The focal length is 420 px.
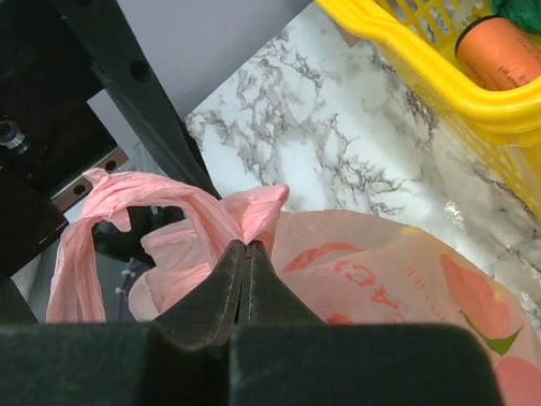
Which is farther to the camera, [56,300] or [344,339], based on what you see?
[56,300]

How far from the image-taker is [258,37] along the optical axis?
29.05 inches

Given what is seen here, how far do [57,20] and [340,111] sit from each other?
0.42 m

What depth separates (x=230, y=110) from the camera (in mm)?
691

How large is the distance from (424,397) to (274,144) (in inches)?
22.38

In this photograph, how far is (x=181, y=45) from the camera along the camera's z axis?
708 millimetres

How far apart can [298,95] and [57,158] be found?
0.45 metres

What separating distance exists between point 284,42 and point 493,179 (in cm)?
41.8

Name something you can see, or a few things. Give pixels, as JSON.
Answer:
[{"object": "bag", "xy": [413, 299]}]

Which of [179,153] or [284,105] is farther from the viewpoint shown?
[284,105]

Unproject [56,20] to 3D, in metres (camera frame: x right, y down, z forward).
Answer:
(-0.083, -0.071, 0.160)

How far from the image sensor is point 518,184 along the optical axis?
293 mm

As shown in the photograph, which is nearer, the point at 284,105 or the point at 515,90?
the point at 515,90

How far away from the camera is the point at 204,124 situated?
0.72 metres

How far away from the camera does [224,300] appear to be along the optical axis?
0.09 m

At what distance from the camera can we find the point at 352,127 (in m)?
0.52

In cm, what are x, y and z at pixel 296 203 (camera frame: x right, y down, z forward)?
(3.2, 0.1, 51.9)

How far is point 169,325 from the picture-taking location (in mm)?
77
